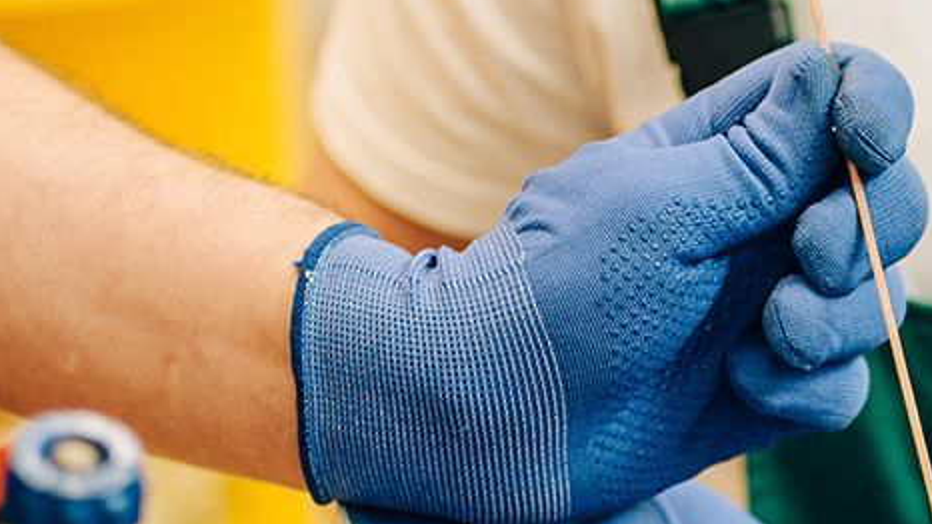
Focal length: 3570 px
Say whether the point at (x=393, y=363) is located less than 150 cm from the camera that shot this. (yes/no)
Yes
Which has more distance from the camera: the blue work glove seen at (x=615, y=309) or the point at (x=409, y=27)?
That's the point at (x=409, y=27).
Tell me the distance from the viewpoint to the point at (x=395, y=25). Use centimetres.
It's about 126.8 cm away.
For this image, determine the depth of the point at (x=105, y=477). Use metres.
Close to 0.743 m.
